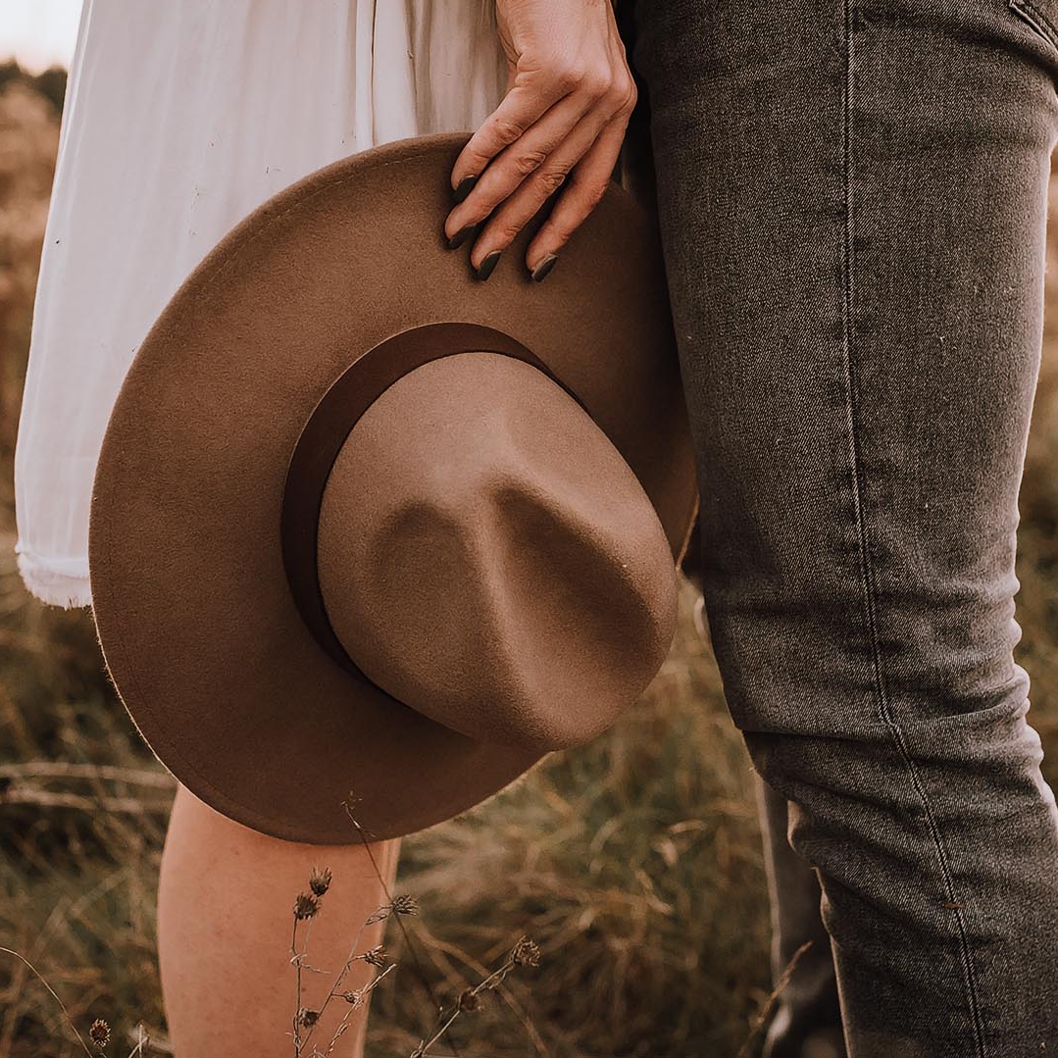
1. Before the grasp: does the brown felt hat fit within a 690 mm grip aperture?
yes
